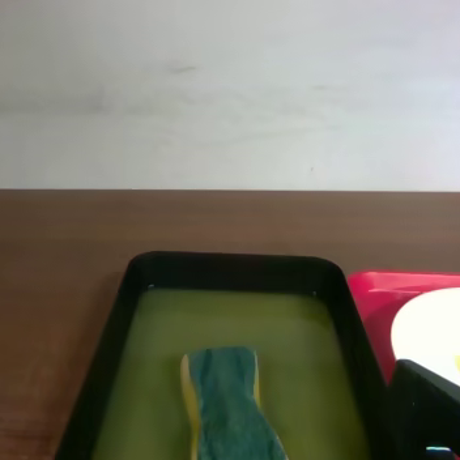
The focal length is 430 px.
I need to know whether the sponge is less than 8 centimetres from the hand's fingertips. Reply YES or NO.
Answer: NO
